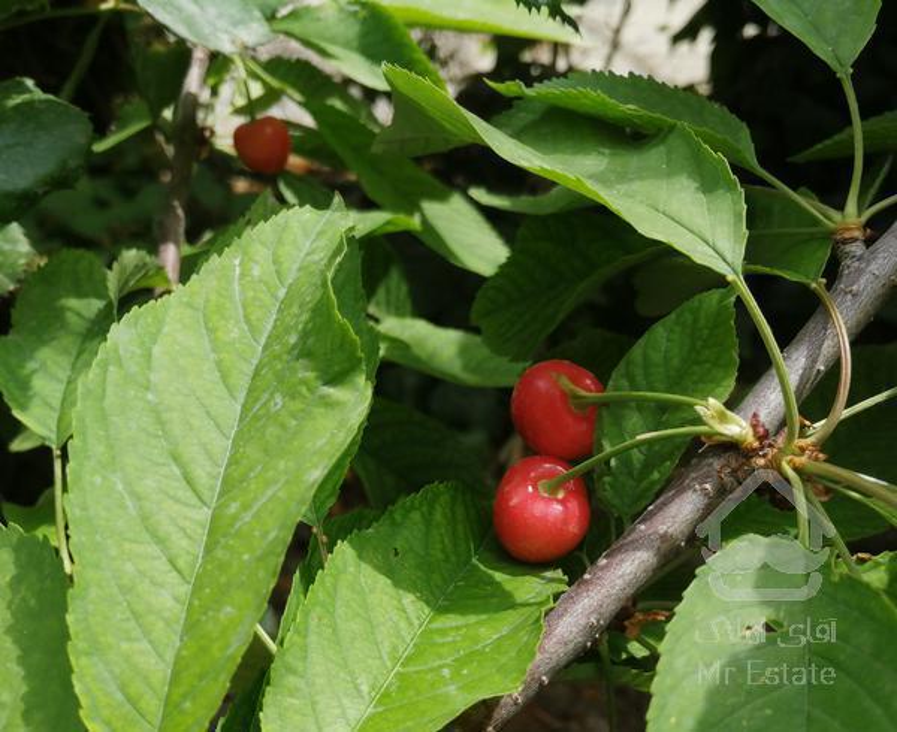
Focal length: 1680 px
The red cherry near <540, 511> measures 17 mm across.
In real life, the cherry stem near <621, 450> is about 33 mm long.
